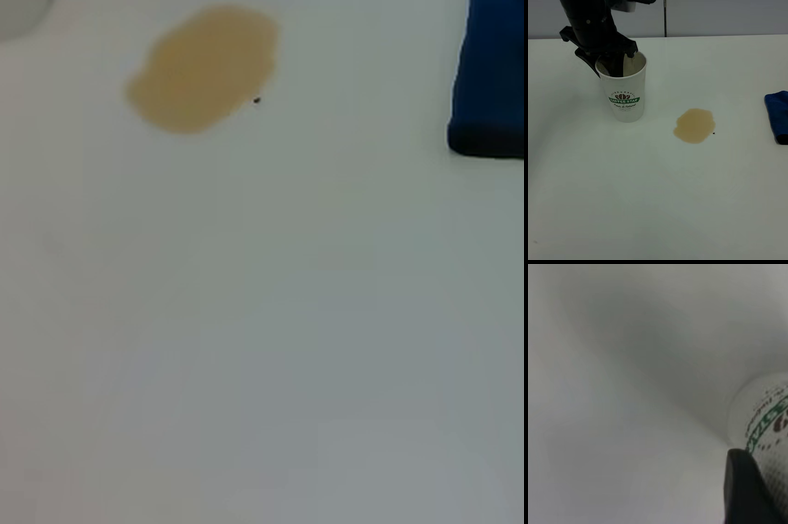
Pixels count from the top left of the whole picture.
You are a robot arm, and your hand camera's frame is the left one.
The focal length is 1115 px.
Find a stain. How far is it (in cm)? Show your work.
Location: (204, 66)
Endpoints: (132, 107), (278, 30)
Apparent size = sqrt((278 - 132)^2 + (107 - 30)^2) = 165 px
Real size ≈ 9.2 cm
Distance = focal length * real size / apparent size = 1115 * 9.2 / 165 = 62.2 cm
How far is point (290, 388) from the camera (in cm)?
51.2
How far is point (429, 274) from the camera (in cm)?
54.0
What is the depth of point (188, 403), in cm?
51.2
